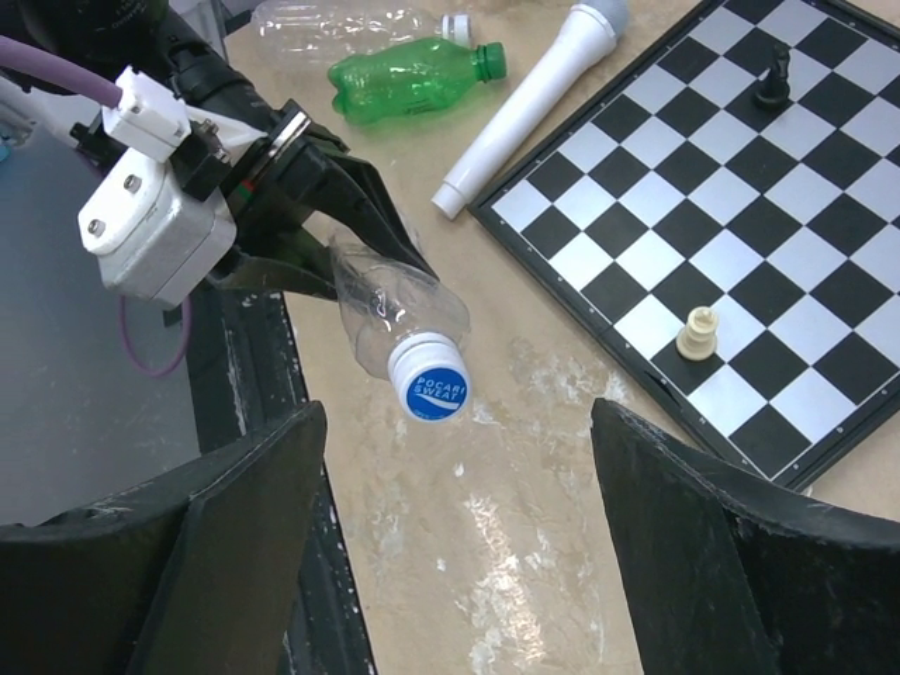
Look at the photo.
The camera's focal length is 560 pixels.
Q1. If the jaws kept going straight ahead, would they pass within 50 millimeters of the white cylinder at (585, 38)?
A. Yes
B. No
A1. B. No

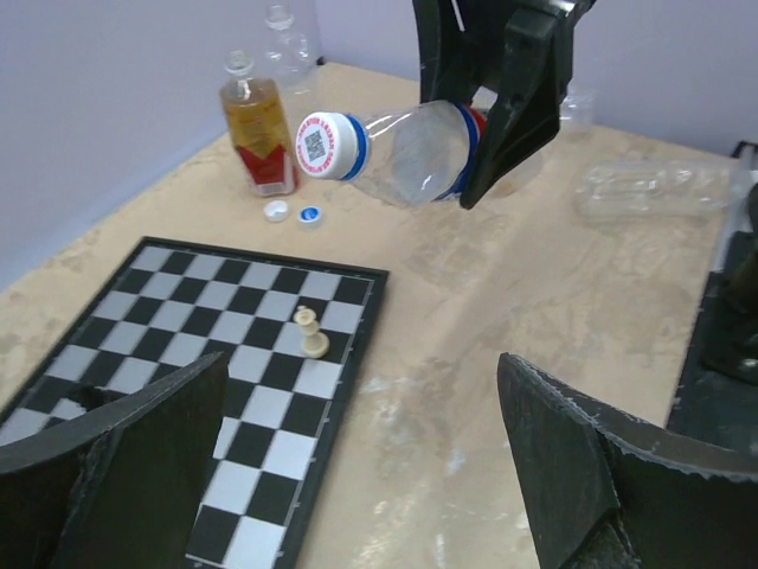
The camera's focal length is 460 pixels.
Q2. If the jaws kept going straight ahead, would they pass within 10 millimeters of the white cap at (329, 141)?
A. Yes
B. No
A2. B. No

